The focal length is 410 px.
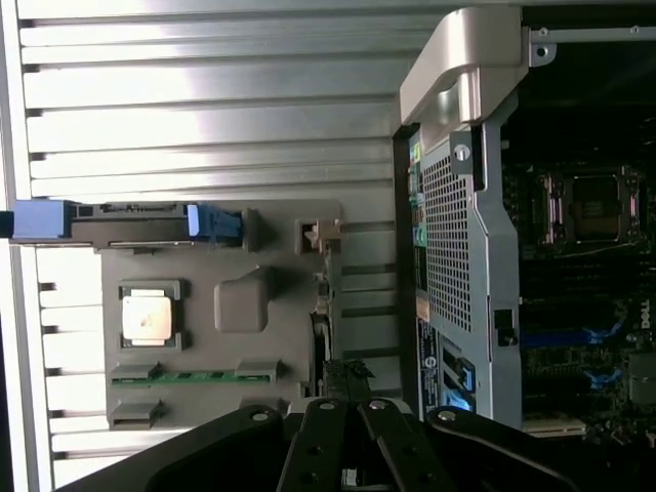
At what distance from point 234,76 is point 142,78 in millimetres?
84

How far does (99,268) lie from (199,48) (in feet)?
0.73

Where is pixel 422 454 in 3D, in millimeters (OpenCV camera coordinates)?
(20, 42, 82)

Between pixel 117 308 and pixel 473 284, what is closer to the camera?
pixel 473 284

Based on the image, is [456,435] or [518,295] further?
[518,295]

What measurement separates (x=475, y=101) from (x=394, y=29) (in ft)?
0.65

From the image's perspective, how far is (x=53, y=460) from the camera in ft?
1.24

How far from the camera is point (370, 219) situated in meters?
0.38

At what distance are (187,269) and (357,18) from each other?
0.908ft

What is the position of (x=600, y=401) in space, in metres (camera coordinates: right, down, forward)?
(0.254, 0.140, 0.370)

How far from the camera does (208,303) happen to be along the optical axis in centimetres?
36.9

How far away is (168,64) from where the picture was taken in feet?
1.20

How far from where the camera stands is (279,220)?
1.217 ft

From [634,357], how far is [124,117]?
51.7 centimetres

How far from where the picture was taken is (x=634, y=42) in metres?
0.21

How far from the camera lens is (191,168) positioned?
0.37 m

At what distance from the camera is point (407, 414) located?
0.10m

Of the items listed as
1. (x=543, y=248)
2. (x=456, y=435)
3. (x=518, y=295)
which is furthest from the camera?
(x=543, y=248)

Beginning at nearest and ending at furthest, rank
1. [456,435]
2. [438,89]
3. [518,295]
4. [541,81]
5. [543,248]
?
[456,435] < [518,295] < [438,89] < [541,81] < [543,248]

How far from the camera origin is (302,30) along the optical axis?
0.37 metres

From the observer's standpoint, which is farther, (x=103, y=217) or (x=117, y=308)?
(x=117, y=308)

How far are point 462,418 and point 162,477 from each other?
7.0 centimetres

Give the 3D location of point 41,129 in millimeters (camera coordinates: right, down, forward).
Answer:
(-263, -112, 367)
